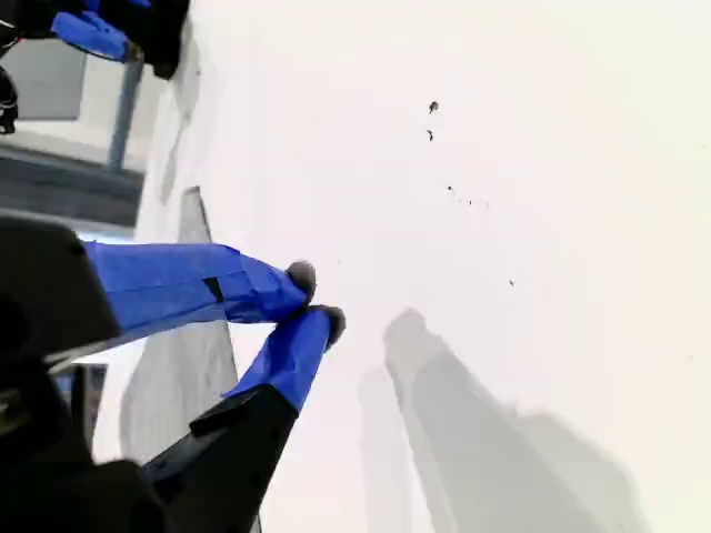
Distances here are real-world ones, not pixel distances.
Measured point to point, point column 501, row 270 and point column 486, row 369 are 1 inch apart.
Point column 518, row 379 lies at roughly 5 inches from the camera.
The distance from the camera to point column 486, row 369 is 5 inches.
